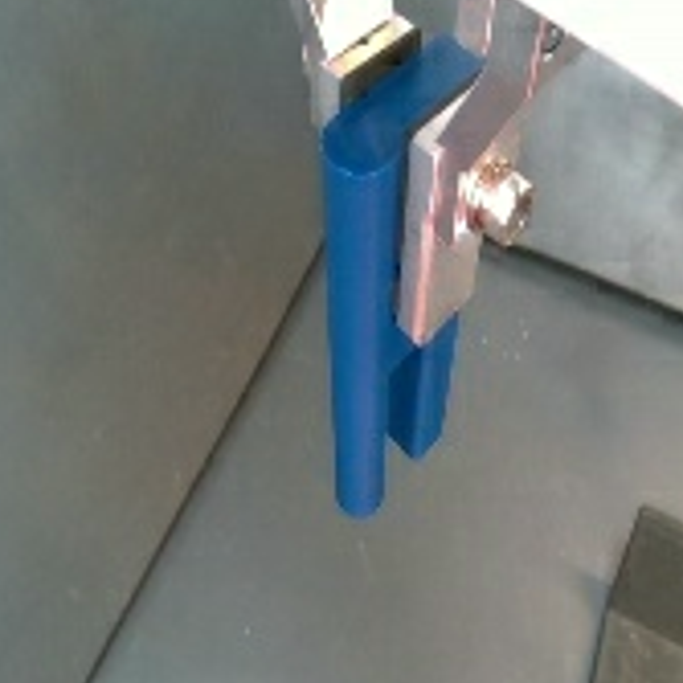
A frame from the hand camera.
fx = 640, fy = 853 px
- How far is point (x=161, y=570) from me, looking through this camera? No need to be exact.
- 13 inches
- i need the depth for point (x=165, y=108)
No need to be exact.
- 13 inches
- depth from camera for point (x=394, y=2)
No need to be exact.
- 16 inches
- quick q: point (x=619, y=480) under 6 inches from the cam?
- no
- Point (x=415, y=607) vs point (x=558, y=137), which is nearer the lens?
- point (x=415, y=607)
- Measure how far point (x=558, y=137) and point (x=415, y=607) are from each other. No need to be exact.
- 9 inches
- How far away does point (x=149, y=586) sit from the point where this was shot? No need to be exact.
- 12 inches
